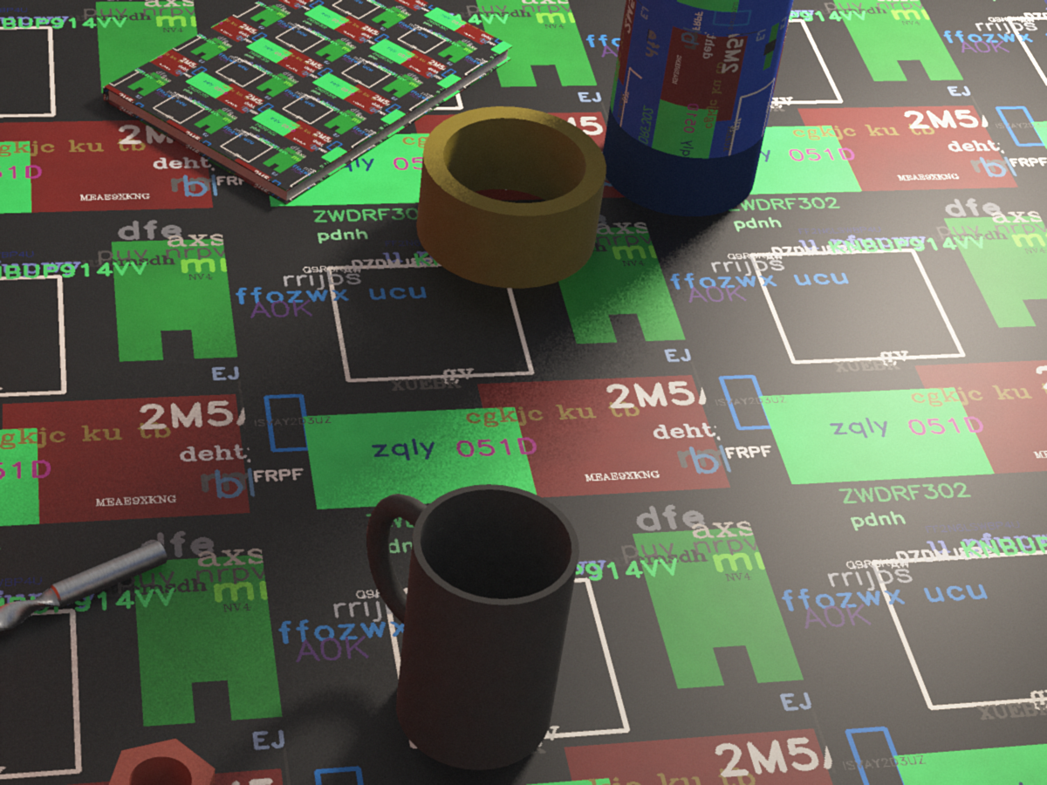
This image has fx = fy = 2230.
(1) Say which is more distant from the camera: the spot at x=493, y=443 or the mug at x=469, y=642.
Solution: the spot at x=493, y=443
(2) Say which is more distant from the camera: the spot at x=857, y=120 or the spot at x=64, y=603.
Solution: the spot at x=857, y=120
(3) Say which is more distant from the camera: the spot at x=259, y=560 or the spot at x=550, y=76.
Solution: the spot at x=550, y=76
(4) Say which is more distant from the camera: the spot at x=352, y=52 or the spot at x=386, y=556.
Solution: the spot at x=352, y=52
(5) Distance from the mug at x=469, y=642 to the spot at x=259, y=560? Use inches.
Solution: ~6.4 in
